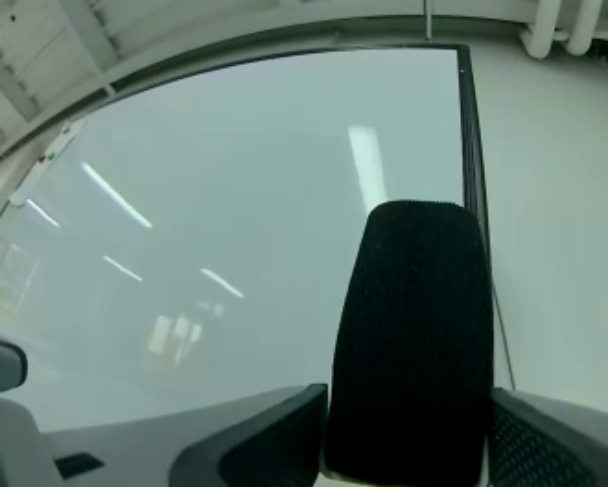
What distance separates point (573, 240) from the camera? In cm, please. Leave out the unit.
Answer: 41.8
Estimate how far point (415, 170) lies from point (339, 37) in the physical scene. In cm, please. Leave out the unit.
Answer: 150.1
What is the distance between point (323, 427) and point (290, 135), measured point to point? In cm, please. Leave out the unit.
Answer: 30.1
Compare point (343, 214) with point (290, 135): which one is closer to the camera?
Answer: point (343, 214)
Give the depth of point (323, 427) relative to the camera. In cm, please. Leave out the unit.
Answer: 10.0
